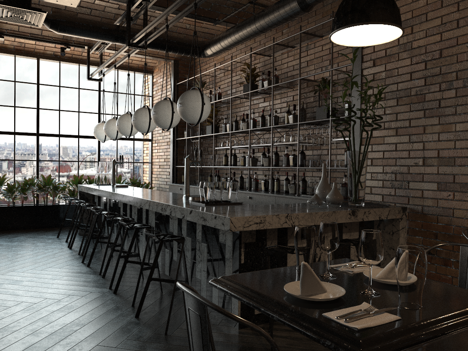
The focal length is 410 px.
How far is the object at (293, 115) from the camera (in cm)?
548.1
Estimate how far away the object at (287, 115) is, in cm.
561.6
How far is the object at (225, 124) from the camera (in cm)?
708.1
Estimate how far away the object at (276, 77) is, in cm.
586.5
